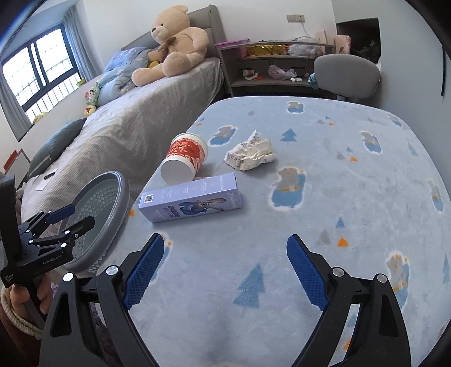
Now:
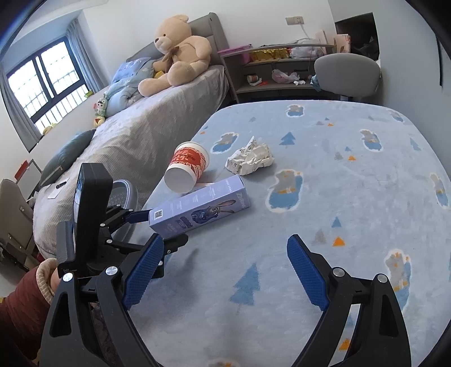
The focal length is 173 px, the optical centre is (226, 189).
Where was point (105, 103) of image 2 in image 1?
[97, 92]
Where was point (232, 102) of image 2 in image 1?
[226, 95]
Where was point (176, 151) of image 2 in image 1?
[173, 142]
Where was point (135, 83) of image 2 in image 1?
[128, 72]
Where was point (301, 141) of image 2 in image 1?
[302, 139]
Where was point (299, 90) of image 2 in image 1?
[295, 87]
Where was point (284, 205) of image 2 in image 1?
[288, 204]
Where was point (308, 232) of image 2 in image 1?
[312, 232]
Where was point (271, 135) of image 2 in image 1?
[271, 131]
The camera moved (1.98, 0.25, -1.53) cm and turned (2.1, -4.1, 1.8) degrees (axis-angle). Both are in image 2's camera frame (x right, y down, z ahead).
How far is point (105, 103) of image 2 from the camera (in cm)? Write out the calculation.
Match in image 1: (97, 92)
Lens distortion: too large to triangulate
Estimated depth ~ 138.2 cm
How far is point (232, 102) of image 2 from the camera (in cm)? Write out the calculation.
Match in image 1: (226, 95)
Lens distortion: too large to triangulate
Estimated depth ~ 158.5 cm
